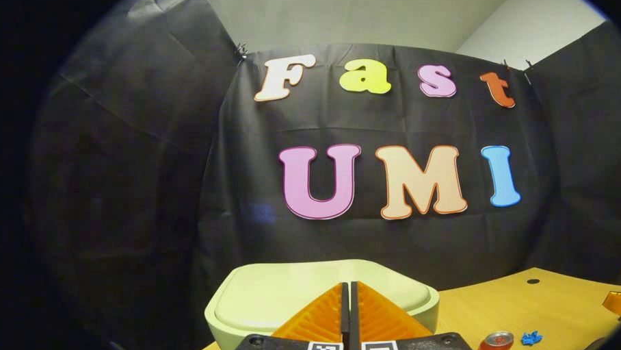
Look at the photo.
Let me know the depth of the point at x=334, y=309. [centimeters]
Roughly 10.6 centimeters.

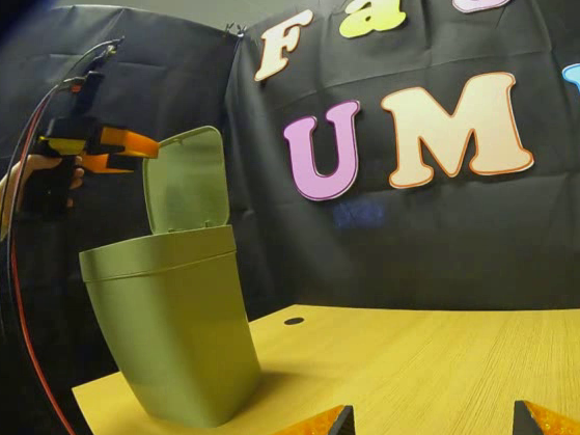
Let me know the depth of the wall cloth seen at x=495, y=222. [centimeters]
Roughly 63.9 centimeters.

